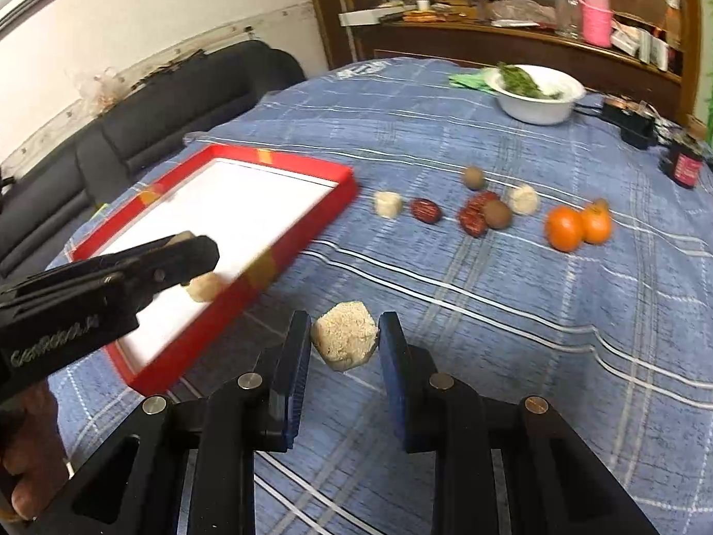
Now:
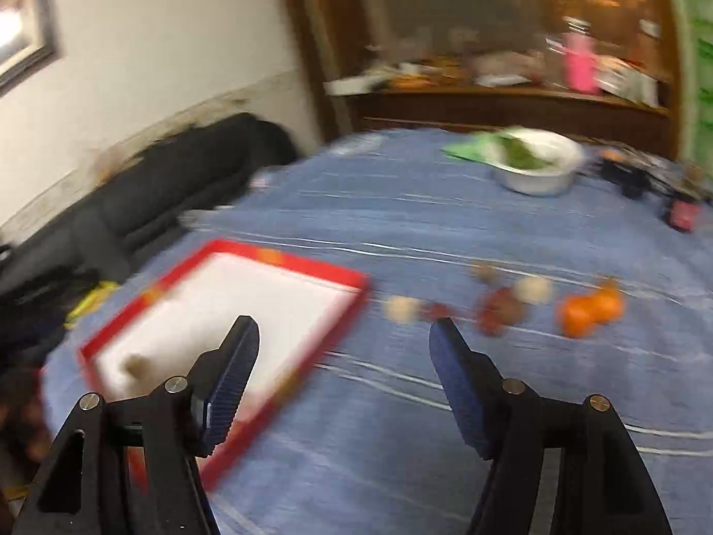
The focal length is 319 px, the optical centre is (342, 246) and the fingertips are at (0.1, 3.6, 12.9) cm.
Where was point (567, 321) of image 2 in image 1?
[553, 233]
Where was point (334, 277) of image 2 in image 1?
[325, 175]
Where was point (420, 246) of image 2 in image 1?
[414, 154]
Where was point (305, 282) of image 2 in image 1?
[296, 179]
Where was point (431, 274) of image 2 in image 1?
[421, 177]
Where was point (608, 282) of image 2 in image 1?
[599, 205]
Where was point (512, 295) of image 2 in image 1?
[499, 202]
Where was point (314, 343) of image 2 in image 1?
[297, 232]
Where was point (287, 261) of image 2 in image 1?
[281, 161]
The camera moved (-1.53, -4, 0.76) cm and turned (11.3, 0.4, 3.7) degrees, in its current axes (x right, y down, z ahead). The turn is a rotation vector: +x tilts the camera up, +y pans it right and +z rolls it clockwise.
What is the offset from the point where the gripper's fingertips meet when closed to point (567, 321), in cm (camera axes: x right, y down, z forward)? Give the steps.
Match in image 1: (553, 233)
Lens distortion: too large to triangulate
Depth ≈ 19.6 cm
Right of the camera ≈ 17.4 cm
Down from the camera ≈ 5.8 cm
Offset = (right, down, depth) - fingertips = (17.4, 5.8, 19.6) - (0.1, 3.6, 12.9) = (17.3, 2.2, 6.7) cm
If I closed now, would that point be between the fingertips? no
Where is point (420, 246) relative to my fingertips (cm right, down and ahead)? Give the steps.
Match in image 1: (414, 154)
Lens distortion: too large to triangulate
Depth ≈ 35.0 cm
Right of the camera ≈ 8.8 cm
Down from the camera ≈ 0.0 cm
Offset = (right, down, depth) - fingertips = (8.8, 0.0, 35.0) - (0.1, 3.6, 12.9) = (8.7, -3.6, 22.1) cm
If I closed now, would that point be between the fingertips? no
